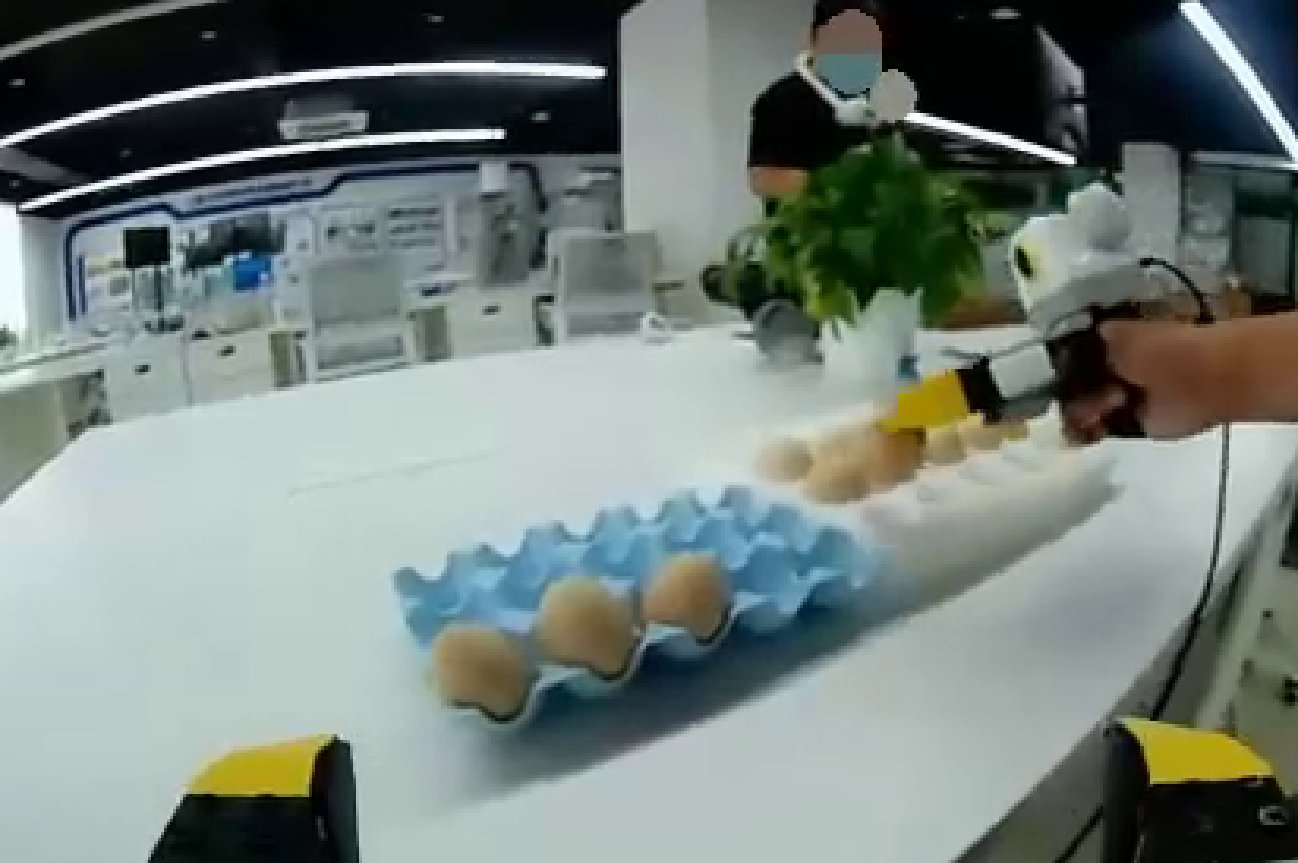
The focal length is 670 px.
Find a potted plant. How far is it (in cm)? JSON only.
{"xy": [874, 244], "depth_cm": 82.1}
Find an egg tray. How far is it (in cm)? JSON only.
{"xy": [792, 562], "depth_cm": 35.7}
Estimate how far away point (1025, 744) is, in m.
0.25
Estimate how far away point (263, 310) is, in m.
2.37
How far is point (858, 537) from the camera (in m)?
0.38
